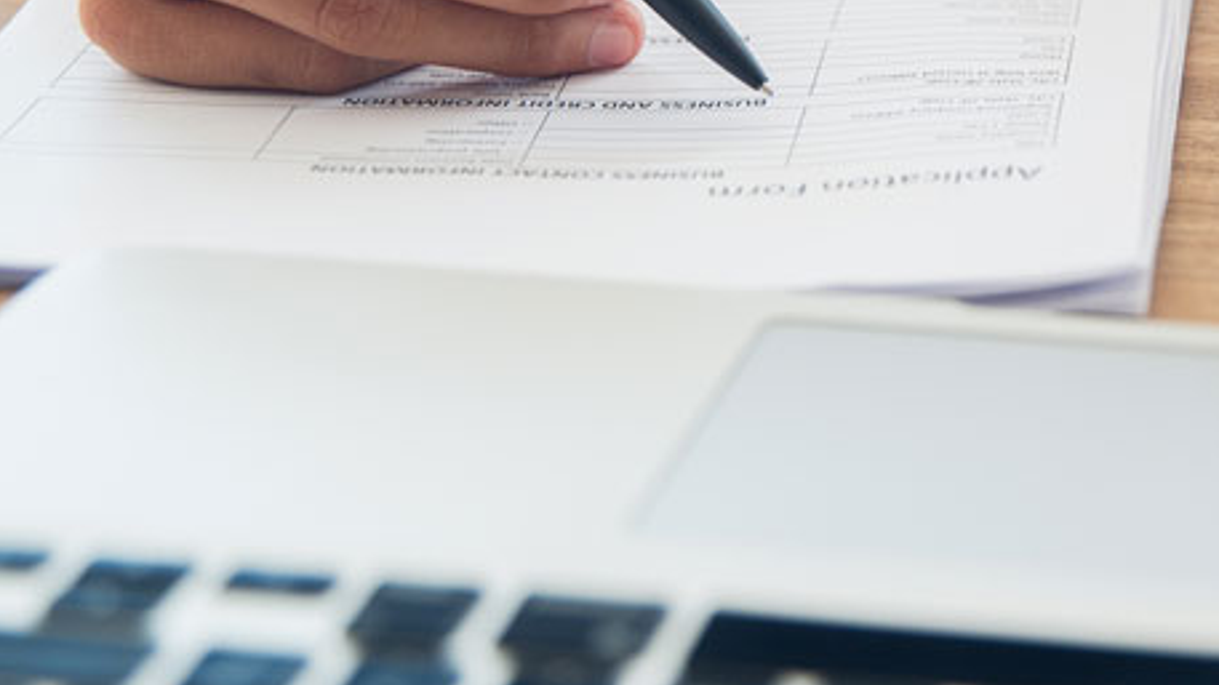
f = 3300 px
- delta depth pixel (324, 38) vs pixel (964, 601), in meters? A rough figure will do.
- about 0.16 m
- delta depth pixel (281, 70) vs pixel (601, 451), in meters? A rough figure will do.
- about 0.13 m
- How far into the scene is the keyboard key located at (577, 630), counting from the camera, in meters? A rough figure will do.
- about 0.40 m
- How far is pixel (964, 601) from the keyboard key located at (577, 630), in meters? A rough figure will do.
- about 0.05 m
